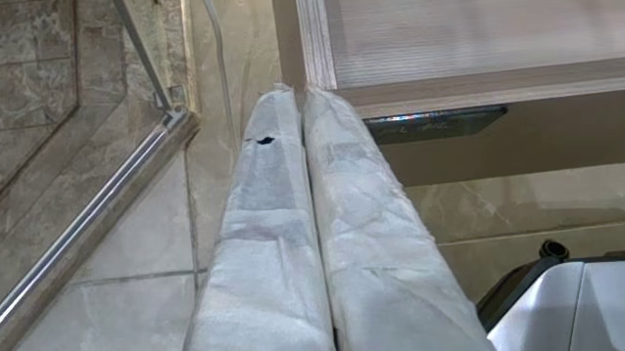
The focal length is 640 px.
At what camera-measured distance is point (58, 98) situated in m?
0.709

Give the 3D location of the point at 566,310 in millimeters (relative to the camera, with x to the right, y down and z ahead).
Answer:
(179, 96, 482)

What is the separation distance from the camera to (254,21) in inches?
30.11

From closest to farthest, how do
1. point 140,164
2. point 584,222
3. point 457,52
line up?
point 457,52 → point 140,164 → point 584,222

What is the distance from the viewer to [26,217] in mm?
671

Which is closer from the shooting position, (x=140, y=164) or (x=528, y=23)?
(x=528, y=23)

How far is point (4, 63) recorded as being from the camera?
0.710 meters

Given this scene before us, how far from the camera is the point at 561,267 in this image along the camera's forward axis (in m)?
0.487

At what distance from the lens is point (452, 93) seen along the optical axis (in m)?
0.269

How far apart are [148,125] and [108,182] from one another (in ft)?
0.250

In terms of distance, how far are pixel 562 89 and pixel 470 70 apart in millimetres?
223

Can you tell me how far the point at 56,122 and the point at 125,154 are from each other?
9.6 cm

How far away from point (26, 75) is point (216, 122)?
0.755ft

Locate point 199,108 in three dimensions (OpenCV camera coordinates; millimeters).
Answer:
(-133, -78, 731)

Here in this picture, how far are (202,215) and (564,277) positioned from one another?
1.247ft

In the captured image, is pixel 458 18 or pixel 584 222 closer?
pixel 458 18

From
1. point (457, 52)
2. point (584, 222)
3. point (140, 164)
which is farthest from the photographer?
point (584, 222)

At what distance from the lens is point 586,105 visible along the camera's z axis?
0.299 m

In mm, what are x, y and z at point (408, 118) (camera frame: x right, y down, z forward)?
(40, -25, 280)

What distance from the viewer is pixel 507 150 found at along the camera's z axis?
1.136 ft

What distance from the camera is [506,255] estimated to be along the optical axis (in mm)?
737

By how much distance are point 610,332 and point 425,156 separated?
24.9 cm
